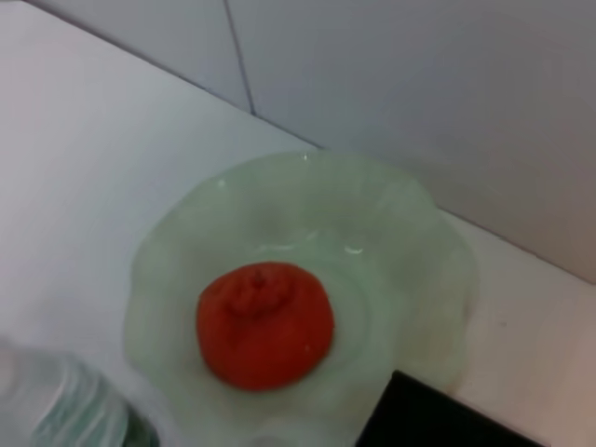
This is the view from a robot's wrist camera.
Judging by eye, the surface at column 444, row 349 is 367 mm from the camera.
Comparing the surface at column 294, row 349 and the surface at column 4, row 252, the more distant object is the surface at column 4, row 252.
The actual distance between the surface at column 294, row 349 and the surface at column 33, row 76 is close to 445 mm.
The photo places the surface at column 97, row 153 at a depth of 518 mm.
